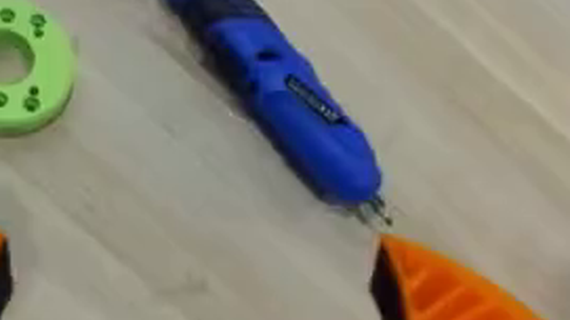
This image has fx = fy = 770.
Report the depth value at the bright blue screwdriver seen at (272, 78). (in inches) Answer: Its depth is about 20.0 inches.
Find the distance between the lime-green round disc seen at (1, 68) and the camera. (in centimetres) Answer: Looks like 47.2 centimetres.
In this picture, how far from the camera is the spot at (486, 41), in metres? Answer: Somewhere near 0.651 metres.
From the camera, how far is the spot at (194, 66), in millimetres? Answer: Looks like 535 millimetres.
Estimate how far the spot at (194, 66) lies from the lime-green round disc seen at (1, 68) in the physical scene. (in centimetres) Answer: My estimate is 13.2 centimetres.
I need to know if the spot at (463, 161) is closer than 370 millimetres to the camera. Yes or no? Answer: No
